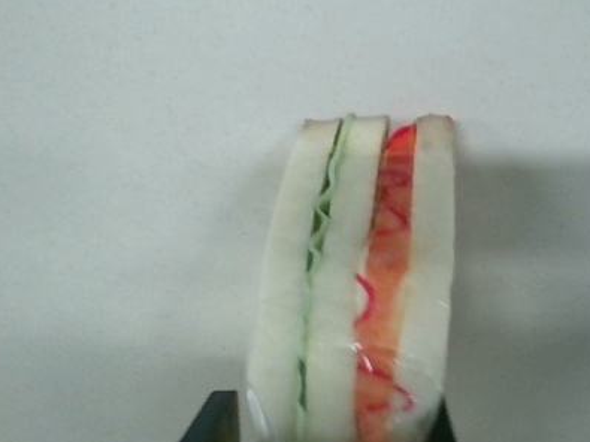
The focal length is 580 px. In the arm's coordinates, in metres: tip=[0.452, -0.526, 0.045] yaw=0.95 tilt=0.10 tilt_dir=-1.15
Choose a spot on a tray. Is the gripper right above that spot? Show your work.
Tray: pixel (118, 39)
Where the gripper would land: (330, 418)
Offset right in the picture ≈ -0.067 m
Offset up in the picture ≈ 0.106 m
Picture right, in the arm's axes = (cos(yaw), sin(yaw)) = (cos(0.95), sin(0.95)) = (0.582, 0.813)
Picture up, in the arm's axes = (-sin(yaw), cos(yaw)) = (-0.813, 0.582)
Move = offset right · picture right + offset up · picture up = -0.067 · (0.582, 0.813) + 0.106 · (-0.813, 0.582) = (-0.125, 0.007) m
Target = tip + move = (0.452, -0.526) + (-0.125, 0.007) = (0.327, -0.519) m
Distance to move = √((-0.125)² + 0.007²) = 0.125 m
Lined up (within 0.02 m)? 0.125 ≥ 0.02, so no
